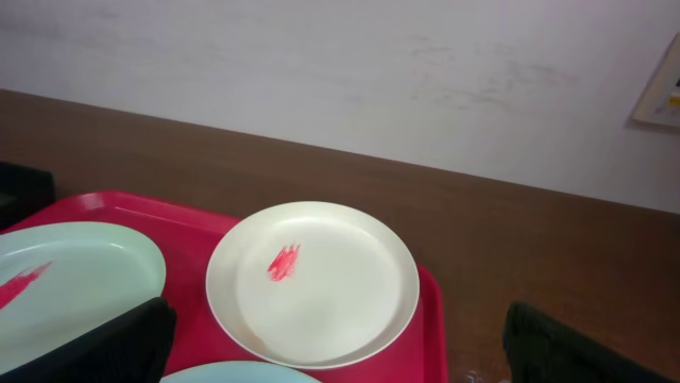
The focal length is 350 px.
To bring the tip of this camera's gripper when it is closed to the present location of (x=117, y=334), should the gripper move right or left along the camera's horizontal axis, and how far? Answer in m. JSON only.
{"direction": "left", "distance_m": 0.046}

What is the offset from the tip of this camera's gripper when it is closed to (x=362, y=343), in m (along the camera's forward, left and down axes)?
(0.182, -0.021, 0.088)

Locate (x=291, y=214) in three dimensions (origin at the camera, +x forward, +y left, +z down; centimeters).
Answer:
(37.4, 4.9, 2.6)

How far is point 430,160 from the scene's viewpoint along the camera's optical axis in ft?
2.03

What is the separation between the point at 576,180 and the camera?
1.935 ft

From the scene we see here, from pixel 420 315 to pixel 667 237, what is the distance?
466 mm

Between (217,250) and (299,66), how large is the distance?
0.38 m

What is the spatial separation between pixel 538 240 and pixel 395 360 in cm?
29.8

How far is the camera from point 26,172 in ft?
1.23

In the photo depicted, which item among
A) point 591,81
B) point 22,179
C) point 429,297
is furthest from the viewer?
point 591,81

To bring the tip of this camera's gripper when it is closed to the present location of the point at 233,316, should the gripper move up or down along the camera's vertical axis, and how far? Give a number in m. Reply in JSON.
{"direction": "down", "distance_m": 0.066}

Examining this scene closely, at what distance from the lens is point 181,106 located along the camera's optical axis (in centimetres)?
65.3

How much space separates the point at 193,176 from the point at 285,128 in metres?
0.20

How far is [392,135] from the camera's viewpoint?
609 mm

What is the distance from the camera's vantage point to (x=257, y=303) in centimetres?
29.6

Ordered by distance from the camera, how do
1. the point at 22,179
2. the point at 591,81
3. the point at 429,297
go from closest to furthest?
the point at 429,297, the point at 22,179, the point at 591,81

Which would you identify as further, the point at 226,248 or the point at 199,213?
the point at 199,213

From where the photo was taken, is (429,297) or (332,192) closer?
(429,297)

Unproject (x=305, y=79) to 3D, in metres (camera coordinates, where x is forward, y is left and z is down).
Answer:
(0.591, 0.054, -0.190)

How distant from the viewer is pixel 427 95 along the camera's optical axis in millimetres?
568

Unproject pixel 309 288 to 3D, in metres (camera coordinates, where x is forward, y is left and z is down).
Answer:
(0.320, 0.025, 0.091)

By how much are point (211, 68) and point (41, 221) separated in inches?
14.67

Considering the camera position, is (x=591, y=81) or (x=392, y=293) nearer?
(x=392, y=293)

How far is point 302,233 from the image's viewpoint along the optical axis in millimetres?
368

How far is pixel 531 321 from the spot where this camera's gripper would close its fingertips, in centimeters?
4.9

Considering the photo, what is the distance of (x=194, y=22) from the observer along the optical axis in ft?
1.90

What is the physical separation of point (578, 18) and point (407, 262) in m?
0.44
